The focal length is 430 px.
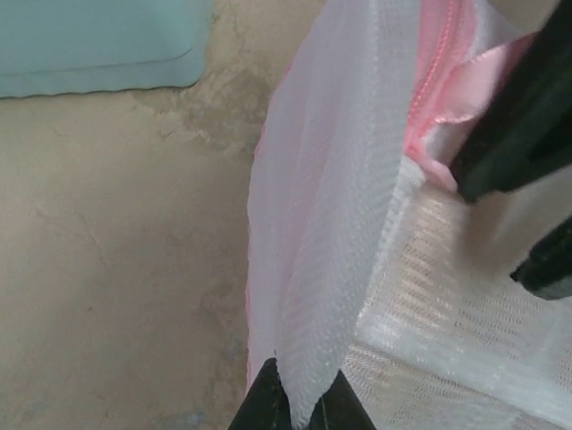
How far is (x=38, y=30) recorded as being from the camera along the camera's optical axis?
30.2 cm

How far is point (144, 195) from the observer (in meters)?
0.333

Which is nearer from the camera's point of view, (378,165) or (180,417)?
(378,165)

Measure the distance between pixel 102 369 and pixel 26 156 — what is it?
0.650 feet

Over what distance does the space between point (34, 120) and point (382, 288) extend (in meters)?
0.390

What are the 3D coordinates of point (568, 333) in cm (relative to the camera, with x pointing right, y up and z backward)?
(7.5, -3.1, -11.2)

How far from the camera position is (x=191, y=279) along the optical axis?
0.299 m

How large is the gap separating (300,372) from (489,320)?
5.8 cm

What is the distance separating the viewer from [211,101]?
1.195 feet

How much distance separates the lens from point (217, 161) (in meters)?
0.338

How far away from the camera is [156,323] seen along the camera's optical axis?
0.289m

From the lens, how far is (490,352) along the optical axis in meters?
0.102

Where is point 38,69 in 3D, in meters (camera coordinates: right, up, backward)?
(-0.196, 0.115, -0.346)

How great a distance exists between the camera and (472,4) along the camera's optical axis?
7.9 cm

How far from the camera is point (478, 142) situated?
0.259ft

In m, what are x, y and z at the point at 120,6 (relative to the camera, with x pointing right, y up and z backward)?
(-0.106, 0.133, -0.279)

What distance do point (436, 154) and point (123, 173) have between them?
30.8cm

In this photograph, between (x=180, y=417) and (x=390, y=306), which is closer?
(x=390, y=306)

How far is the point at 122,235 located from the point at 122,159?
0.068 meters

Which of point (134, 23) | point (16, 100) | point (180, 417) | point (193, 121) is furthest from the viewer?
point (16, 100)

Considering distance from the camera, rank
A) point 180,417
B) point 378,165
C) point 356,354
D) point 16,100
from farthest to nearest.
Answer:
point 16,100
point 180,417
point 356,354
point 378,165

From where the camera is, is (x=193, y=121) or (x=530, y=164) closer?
(x=530, y=164)

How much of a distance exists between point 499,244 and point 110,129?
0.339 metres
